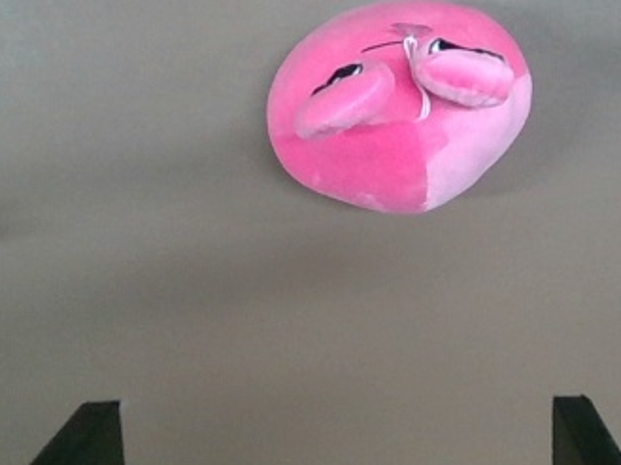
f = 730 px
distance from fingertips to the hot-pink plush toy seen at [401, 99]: 29.2 centimeters
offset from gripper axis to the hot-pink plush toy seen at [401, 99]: 2.3 centimeters right and 5.4 centimeters up
